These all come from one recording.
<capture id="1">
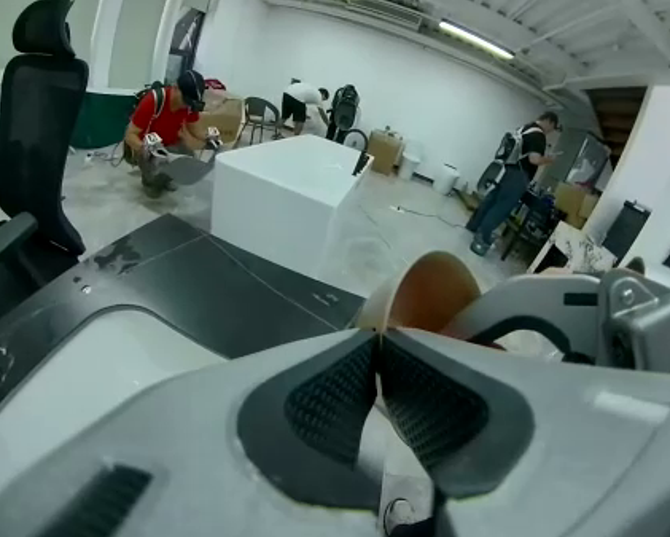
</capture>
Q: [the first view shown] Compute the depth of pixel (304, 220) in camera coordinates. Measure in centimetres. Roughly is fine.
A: 120 cm
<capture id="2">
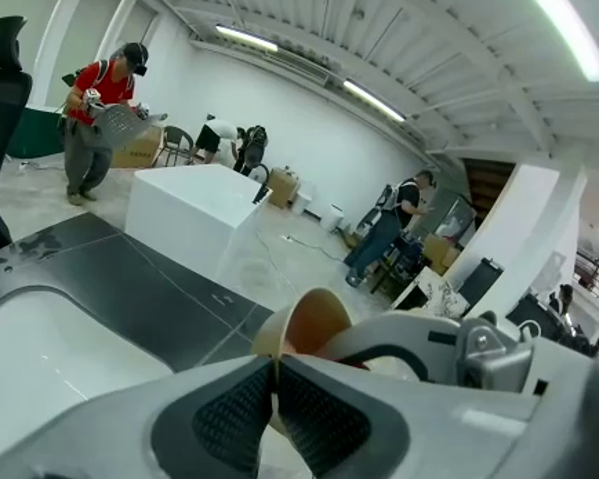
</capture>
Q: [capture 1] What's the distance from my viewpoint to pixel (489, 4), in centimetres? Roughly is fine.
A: 142 cm
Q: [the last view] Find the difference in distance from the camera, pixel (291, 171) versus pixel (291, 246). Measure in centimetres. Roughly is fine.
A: 175 cm
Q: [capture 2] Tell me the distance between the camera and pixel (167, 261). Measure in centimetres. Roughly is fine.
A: 35 cm
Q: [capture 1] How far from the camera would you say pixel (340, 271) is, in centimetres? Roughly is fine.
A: 169 cm
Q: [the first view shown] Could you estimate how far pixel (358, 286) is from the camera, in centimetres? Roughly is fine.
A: 162 cm
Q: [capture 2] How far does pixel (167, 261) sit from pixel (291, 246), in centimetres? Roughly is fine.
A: 248 cm
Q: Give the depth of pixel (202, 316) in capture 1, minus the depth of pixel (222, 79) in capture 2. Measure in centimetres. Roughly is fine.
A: -347 cm
